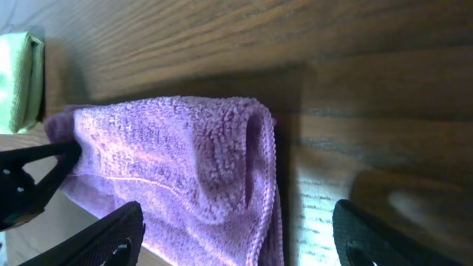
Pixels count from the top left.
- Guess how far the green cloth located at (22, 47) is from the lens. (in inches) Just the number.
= 13.0
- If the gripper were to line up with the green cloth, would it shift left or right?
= left
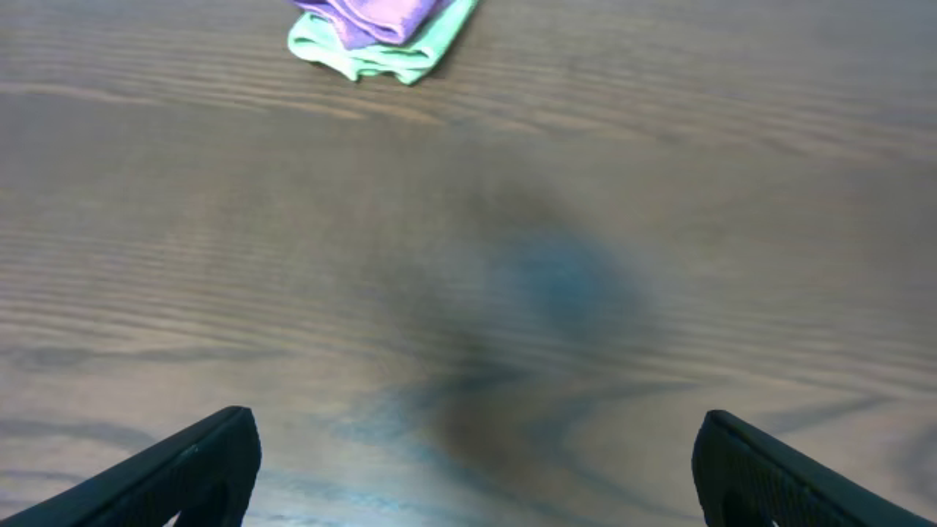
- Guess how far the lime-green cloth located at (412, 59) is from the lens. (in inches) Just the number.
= 13.8
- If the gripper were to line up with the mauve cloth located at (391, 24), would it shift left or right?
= left
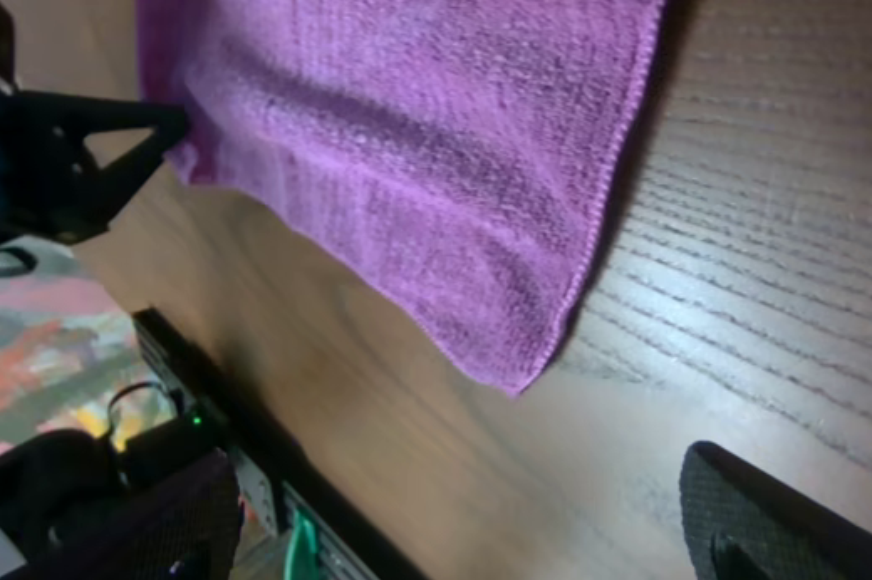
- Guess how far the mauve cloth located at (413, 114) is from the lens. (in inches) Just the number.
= 8.3
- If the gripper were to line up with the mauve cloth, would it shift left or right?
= left
